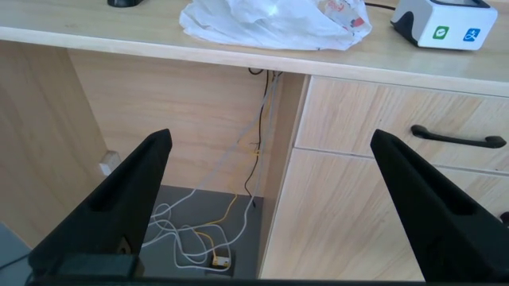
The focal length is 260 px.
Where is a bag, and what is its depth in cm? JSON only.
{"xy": [315, 25], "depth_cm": 27.4}
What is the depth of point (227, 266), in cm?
105.6
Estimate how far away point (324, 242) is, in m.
0.582
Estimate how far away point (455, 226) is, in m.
0.077
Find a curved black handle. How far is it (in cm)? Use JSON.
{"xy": [495, 142], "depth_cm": 34.3}
